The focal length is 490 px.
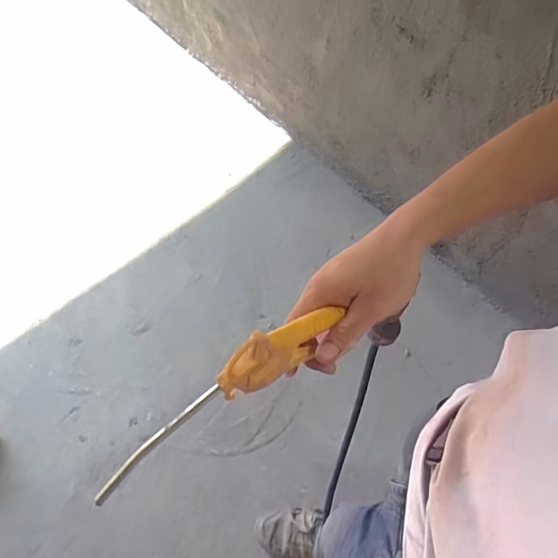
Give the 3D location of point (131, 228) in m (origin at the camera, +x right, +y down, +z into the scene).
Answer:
(-0.685, -0.261, 2.400)

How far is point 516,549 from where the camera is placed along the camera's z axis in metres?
0.296

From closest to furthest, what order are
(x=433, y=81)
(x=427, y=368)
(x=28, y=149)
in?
(x=433, y=81) < (x=427, y=368) < (x=28, y=149)

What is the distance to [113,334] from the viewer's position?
1569mm

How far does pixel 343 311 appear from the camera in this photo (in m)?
0.397

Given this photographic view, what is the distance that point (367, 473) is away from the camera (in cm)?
135.9

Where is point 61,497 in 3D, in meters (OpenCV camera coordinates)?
(-0.542, 0.544, 1.366)

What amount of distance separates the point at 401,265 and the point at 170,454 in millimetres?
1174

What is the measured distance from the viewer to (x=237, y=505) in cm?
134.1

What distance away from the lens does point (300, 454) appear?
139.7 cm

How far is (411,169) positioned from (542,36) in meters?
0.605

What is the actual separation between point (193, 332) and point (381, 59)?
3.217ft

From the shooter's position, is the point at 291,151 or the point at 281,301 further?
the point at 291,151

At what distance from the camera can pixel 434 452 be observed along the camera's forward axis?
1.533 ft

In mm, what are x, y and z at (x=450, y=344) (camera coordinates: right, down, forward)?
(545, 196, 1530)

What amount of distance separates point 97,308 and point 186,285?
274 mm

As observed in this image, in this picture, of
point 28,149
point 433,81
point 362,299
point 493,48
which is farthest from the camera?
point 28,149

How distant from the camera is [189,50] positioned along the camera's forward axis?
2016 millimetres

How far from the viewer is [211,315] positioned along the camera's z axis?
62.93 inches

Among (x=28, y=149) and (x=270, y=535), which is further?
(x=28, y=149)

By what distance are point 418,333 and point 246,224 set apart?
0.686 meters

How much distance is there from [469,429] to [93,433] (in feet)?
4.114

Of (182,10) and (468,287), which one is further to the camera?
(182,10)
